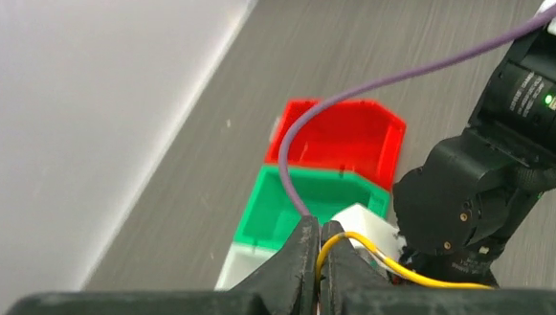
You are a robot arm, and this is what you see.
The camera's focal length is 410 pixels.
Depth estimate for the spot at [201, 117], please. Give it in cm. It's roughly 83.9 cm from the lens.
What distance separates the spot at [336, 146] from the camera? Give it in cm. Approximately 66.7 cm.
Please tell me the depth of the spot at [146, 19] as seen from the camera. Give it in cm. 78.3 cm from the camera.
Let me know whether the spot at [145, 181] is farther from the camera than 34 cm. Yes.
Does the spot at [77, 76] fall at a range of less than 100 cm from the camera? Yes.
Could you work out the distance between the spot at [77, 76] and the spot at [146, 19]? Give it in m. I get 0.170 m.
